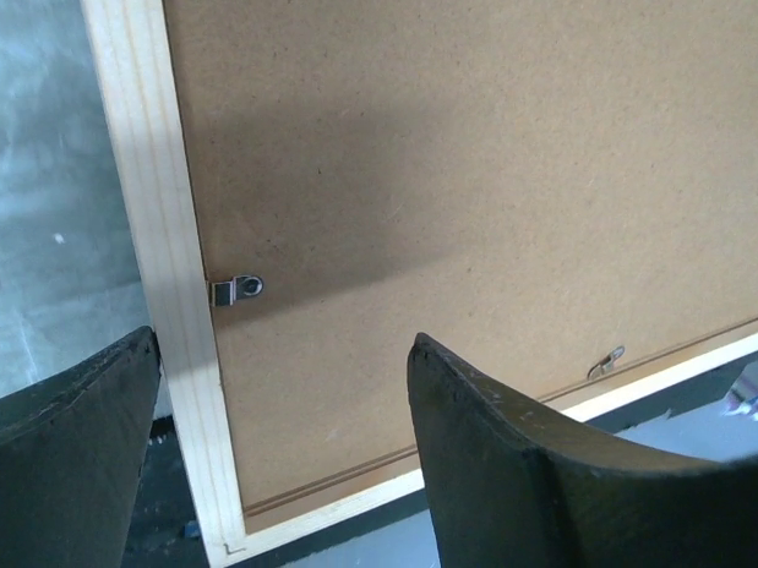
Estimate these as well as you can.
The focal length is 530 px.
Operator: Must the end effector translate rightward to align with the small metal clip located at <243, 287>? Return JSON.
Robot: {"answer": false}
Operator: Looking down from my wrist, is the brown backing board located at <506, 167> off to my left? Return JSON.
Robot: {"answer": false}
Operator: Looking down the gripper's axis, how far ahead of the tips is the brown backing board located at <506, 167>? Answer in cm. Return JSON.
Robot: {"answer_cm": 7.4}
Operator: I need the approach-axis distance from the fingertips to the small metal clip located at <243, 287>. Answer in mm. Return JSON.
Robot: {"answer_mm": 26}
